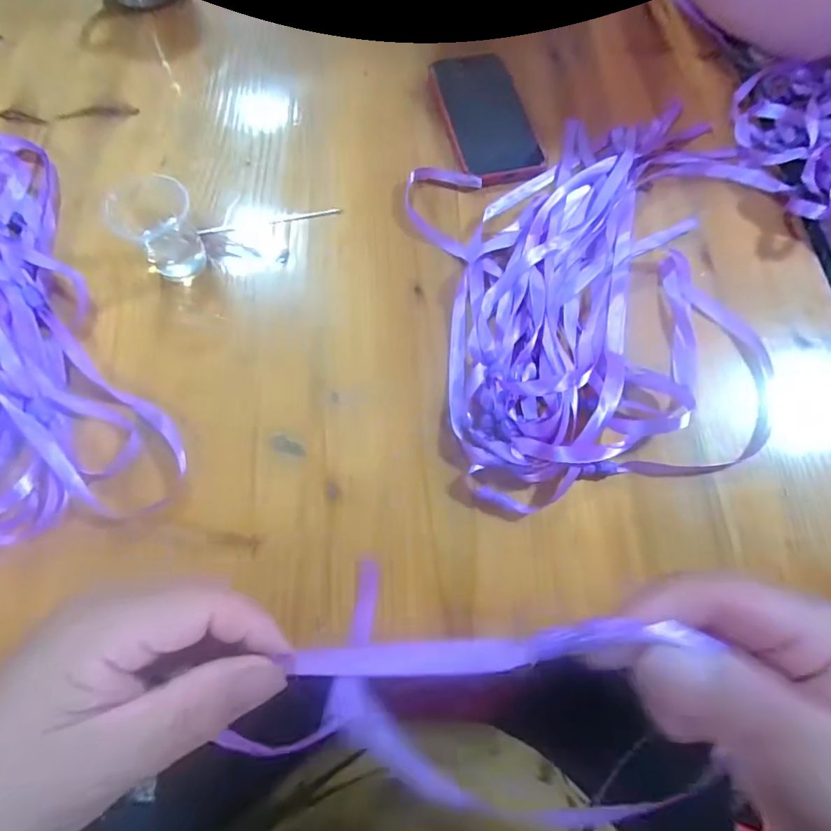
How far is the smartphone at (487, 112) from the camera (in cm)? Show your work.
Edge pixels: (458, 57), (510, 183)
Actual span across the view ≈ 11.3 cm
Span in pixels = √((510 - 458)² + (183 - 57)²) = 136 px
Focal length ≈ 480 px
Distance from the camera = focal length · actual span / span in pixels = 480 · 11.3 / 136 = 39.9 cm
